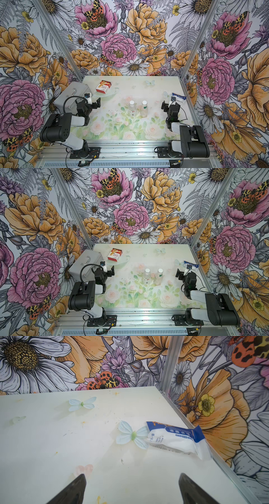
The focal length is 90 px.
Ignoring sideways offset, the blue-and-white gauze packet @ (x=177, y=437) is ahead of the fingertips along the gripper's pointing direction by 10.8 cm.
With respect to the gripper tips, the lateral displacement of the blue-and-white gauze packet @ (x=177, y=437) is 9.8 cm to the right.
